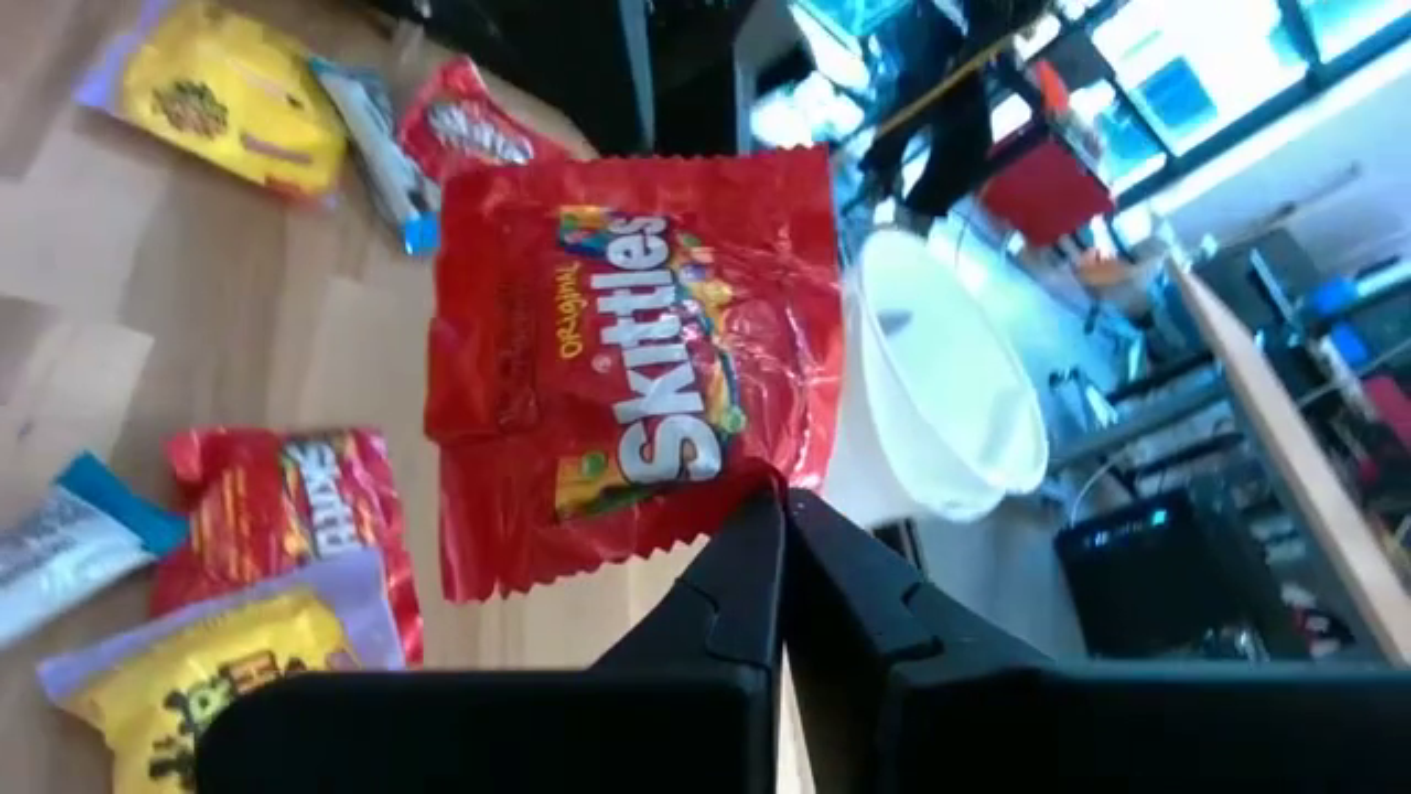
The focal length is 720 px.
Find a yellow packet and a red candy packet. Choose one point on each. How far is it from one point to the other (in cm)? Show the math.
Yellow packet: at (223, 95), depth ≈ 26.6 cm
Red candy packet: at (640, 320), depth ≈ 12.2 cm
Gap in the image plane ≈ 20.0 cm
Depth gap = 26.6 - 12.2 = 14.4 cm
Straight-line distance = √(gap in the image plane² + depth gap²) = √(20.0² + 14.4²) = 24.6 cm
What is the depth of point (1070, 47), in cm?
251.8
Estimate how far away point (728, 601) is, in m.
0.070
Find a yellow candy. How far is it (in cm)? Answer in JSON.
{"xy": [155, 702], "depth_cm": 16.4}
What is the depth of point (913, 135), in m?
2.867
